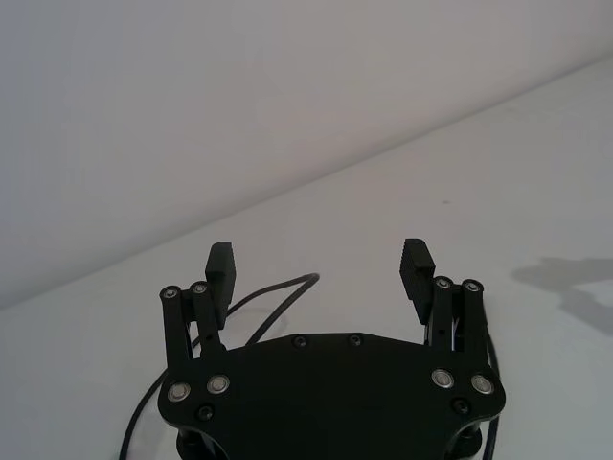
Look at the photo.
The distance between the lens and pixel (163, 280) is 47 centimetres.
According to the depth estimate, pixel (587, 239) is 34 centimetres from the camera.
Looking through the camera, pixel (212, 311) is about 15 centimetres away.
